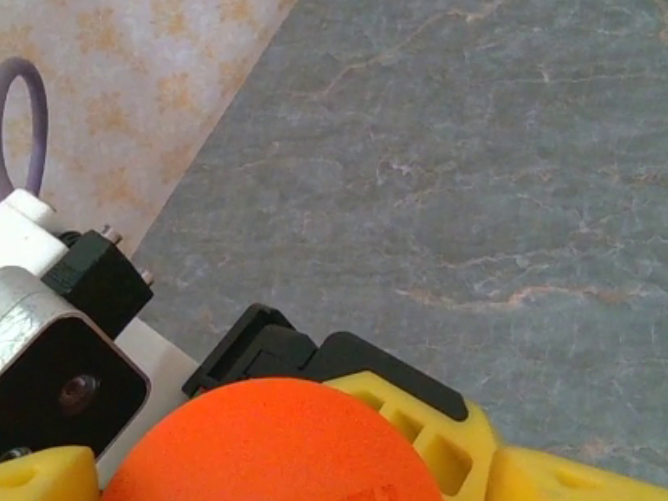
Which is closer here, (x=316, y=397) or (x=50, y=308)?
(x=316, y=397)

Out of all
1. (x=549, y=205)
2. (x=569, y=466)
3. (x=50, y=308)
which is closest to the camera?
(x=569, y=466)

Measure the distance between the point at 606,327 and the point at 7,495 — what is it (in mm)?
408

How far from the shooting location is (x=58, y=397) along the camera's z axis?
0.392ft

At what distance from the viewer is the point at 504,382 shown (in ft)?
1.445

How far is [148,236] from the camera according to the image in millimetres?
743

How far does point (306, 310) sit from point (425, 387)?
0.420m

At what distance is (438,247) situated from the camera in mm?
514

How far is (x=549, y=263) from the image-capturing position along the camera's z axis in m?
0.459

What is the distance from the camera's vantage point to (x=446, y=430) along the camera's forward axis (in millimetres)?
138

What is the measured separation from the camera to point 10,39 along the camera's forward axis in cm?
64.0

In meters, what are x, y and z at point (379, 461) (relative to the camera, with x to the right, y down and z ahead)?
(0.006, 0.028, 0.083)

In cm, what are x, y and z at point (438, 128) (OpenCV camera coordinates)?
(9.2, -10.9, 56.6)

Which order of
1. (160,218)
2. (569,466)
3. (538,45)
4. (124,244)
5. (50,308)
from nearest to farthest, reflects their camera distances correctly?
1. (569,466)
2. (50,308)
3. (538,45)
4. (160,218)
5. (124,244)

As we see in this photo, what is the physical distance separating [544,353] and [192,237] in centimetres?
40.8

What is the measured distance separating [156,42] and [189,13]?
0.184ft

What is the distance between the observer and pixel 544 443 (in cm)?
41.0

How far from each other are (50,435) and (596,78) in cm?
48.9

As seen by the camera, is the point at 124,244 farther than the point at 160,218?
Yes

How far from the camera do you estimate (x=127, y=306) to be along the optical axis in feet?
0.469

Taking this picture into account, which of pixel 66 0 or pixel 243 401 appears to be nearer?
pixel 243 401

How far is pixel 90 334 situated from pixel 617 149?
1.433 feet

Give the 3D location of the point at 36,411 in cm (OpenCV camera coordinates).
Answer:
(-5.7, 3.1, 11.6)
